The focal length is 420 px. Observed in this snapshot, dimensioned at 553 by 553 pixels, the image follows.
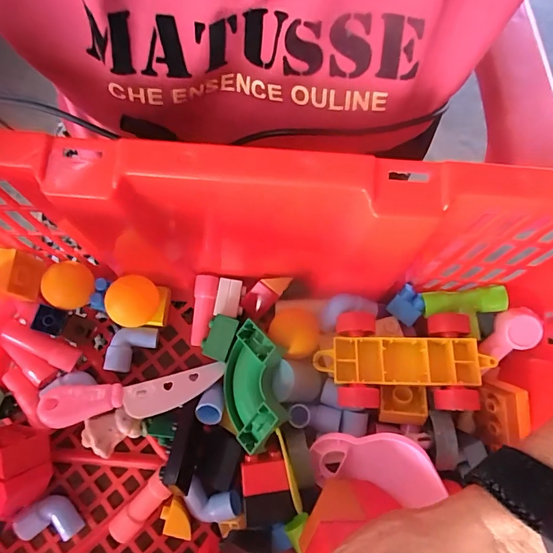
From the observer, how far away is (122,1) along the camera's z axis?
20.3 centimetres

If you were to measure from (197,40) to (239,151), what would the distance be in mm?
69

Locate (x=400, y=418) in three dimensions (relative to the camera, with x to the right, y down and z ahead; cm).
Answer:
(8.8, 10.1, 30.0)

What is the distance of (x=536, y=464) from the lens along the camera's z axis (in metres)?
0.15

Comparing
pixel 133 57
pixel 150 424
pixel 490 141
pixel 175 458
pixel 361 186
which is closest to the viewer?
pixel 361 186

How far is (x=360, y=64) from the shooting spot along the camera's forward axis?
8.79 inches

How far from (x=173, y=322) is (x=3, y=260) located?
126 millimetres

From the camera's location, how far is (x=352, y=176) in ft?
0.65

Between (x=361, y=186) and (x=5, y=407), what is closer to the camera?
(x=361, y=186)

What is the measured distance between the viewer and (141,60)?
0.736ft

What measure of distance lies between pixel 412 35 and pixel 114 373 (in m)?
0.29

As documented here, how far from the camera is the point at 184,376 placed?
12.24 inches

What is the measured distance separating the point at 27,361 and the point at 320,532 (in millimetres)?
236

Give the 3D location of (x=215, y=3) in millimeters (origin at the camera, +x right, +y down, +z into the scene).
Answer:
(-30, -132, 204)

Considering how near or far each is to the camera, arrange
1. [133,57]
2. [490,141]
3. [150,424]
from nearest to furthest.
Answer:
[133,57] → [150,424] → [490,141]

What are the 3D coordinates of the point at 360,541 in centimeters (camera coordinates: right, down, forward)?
(3.4, 10.7, 17.0)

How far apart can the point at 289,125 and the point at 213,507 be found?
0.871ft

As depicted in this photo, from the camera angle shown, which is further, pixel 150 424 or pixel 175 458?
pixel 150 424

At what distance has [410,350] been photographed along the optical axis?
30.6 centimetres

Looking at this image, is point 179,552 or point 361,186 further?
point 179,552

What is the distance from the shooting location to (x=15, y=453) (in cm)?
27.9

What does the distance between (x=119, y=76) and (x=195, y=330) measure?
0.18 metres

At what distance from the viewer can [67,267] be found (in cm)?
30.7
